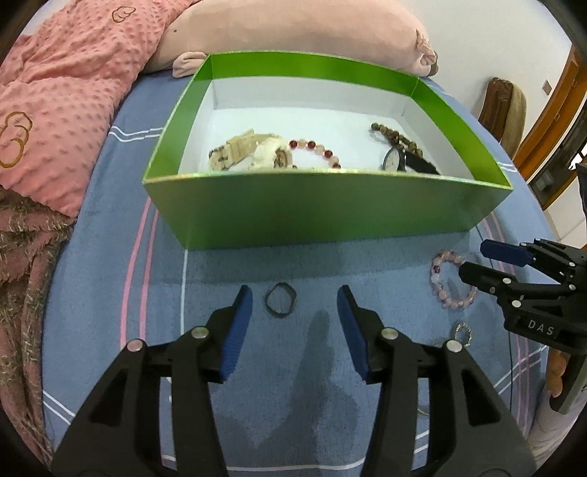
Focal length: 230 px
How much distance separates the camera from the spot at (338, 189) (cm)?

10.9 cm

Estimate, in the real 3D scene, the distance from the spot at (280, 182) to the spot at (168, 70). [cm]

44.9 cm

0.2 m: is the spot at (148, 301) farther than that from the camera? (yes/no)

no

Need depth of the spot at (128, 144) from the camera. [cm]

19.7 cm

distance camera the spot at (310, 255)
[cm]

15.6 cm

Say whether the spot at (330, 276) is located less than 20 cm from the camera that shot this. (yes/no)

yes

